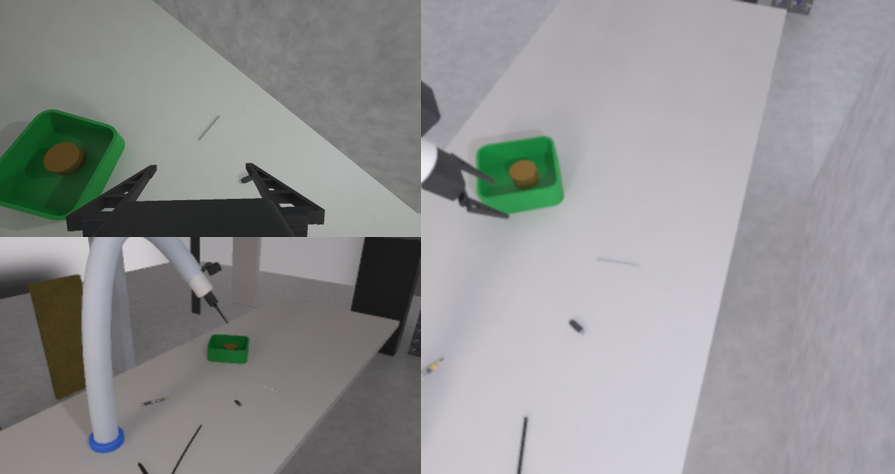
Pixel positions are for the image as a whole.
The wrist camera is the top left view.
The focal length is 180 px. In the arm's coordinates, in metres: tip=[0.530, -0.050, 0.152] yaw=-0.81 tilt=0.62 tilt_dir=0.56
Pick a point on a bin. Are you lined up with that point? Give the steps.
Bin: pixel (47, 186)
Spot straight below the gripper: (188, 191)
Error right in the image ~ -0.251 m
Error up in the image ~ 0.009 m
Image right, in the arm's axes = (cos(yaw), sin(yaw)) = (cos(-0.81), sin(-0.81)) = (0.689, -0.724)
Image up, in the arm's axes = (-sin(yaw), cos(yaw)) = (0.724, 0.689)
Move = error right * image right + error up * image up = -0.251 * (0.689, -0.724) + 0.009 * (0.724, 0.689) = (-0.166, 0.188) m
New position = tip + move = (0.530, -0.050) + (-0.166, 0.188) = (0.364, 0.138) m
Length of the move = sqrt((-0.166)**2 + 0.188**2) = 0.251 m
Lined up (within 0.02 m)? 0.251 >= 0.02, so no
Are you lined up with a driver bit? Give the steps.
Driver bit: pixel (209, 127)
Spot straight below the gripper: (188, 191)
Error right in the image ~ 0.043 m
Error up in the image ~ 0.138 m
Image right, in the arm's axes = (cos(yaw), sin(yaw)) = (cos(-0.81), sin(-0.81)) = (0.689, -0.724)
Image up, in the arm's axes = (-sin(yaw), cos(yaw)) = (0.724, 0.689)
Move = error right * image right + error up * image up = 0.043 * (0.689, -0.724) + 0.138 * (0.724, 0.689) = (0.130, 0.064) m
New position = tip + move = (0.530, -0.050) + (0.130, 0.064) = (0.660, 0.014) m
Length of the move = sqrt(0.130**2 + 0.064**2) = 0.145 m
Lined up (within 0.02 m)? 0.145 >= 0.02, so no
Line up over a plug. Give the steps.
Plug: pixel (247, 179)
Spot straight below the gripper: (188, 191)
Error right in the image ~ 0.120 m
Error up in the image ~ 0.022 m
Image right, in the arm's axes = (cos(yaw), sin(yaw)) = (cos(-0.81), sin(-0.81)) = (0.689, -0.724)
Image up, in the arm's axes = (-sin(yaw), cos(yaw)) = (0.724, 0.689)
Move = error right * image right + error up * image up = 0.120 * (0.689, -0.724) + 0.022 * (0.724, 0.689) = (0.099, -0.072) m
New position = tip + move = (0.530, -0.050) + (0.099, -0.072) = (0.629, -0.122) m
Length of the move = sqrt(0.099**2 + (-0.072)**2) = 0.122 m
Lined up before the move (within 0.02 m)? 0.122 >= 0.02, so no
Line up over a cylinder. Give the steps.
Cylinder: pixel (65, 159)
Spot straight below the gripper: (188, 191)
Error right in the image ~ -0.218 m
Error up in the image ~ 0.052 m
Image right, in the arm's axes = (cos(yaw), sin(yaw)) = (cos(-0.81), sin(-0.81)) = (0.689, -0.724)
Image up, in the arm's axes = (-sin(yaw), cos(yaw)) = (0.724, 0.689)
Move = error right * image right + error up * image up = -0.218 * (0.689, -0.724) + 0.052 * (0.724, 0.689) = (-0.113, 0.194) m
New position = tip + move = (0.530, -0.050) + (-0.113, 0.194) = (0.417, 0.144) m
Length of the move = sqrt((-0.113)**2 + 0.194**2) = 0.225 m
Lined up before the move (within 0.02 m)? 0.225 >= 0.02, so no
